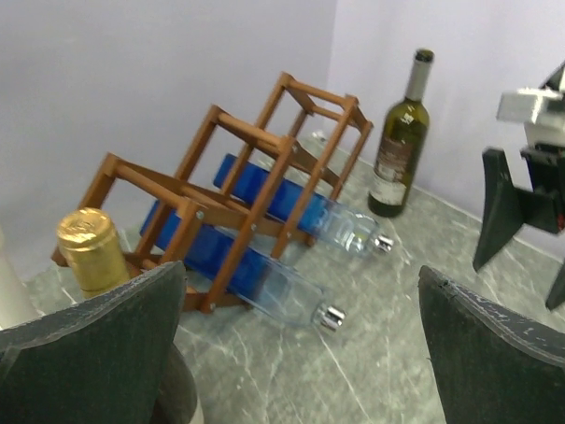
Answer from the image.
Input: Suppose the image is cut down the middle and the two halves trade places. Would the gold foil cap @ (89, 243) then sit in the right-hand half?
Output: Yes.
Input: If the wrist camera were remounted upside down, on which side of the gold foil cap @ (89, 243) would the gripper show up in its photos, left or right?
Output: Left.
